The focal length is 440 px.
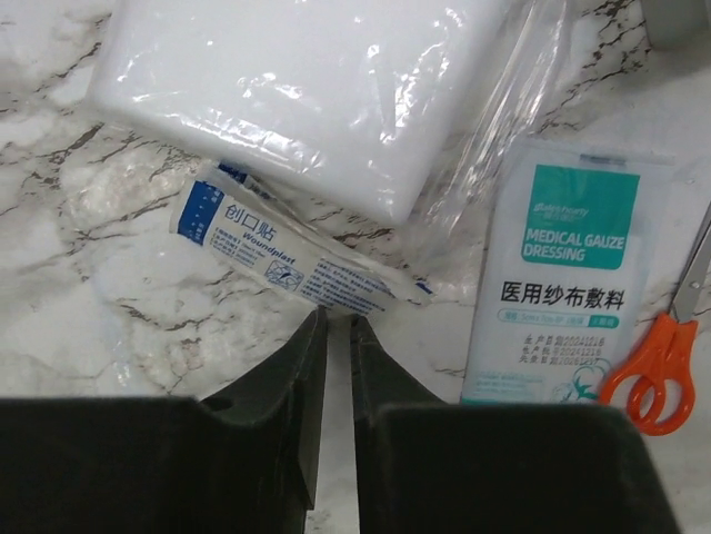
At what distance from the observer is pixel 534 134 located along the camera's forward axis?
0.139 m

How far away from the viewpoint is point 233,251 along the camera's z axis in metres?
0.140

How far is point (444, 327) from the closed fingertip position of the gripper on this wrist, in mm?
37

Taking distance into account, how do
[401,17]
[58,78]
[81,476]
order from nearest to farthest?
[81,476], [401,17], [58,78]

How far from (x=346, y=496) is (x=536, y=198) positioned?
131 mm

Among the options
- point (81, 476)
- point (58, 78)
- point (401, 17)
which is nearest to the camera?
point (81, 476)

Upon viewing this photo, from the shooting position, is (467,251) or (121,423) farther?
(467,251)

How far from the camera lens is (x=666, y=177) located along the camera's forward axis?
144 millimetres

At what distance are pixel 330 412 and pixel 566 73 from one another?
139mm

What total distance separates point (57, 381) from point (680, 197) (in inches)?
8.94

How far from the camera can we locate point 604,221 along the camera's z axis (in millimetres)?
144

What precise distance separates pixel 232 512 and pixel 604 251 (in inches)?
5.55

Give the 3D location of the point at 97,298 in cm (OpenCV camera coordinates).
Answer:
(-9.0, 0.9, 14.9)

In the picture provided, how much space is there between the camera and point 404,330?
15.4 cm

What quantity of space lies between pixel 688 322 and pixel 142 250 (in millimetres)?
193

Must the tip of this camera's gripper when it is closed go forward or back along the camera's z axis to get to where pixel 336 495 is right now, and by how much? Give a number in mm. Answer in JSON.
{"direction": "forward", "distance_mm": 20}

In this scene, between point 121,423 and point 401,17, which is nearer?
point 121,423

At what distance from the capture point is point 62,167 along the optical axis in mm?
138

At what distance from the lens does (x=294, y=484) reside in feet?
0.262

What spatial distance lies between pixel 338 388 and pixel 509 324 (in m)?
0.065

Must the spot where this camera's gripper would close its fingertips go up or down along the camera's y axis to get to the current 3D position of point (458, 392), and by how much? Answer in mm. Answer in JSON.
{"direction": "down", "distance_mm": 25}

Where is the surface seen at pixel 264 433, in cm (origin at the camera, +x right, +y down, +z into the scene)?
(-1.2, 2.1, 5.7)

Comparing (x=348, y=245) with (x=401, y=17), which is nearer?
(x=401, y=17)

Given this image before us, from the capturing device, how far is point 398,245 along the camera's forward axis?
14.7cm

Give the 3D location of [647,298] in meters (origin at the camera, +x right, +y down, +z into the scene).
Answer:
(0.102, 0.009, 0.153)

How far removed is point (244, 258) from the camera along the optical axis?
0.461 feet

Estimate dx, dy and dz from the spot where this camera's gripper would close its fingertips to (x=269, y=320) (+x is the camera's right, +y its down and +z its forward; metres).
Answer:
(-0.025, -0.002, 0.003)
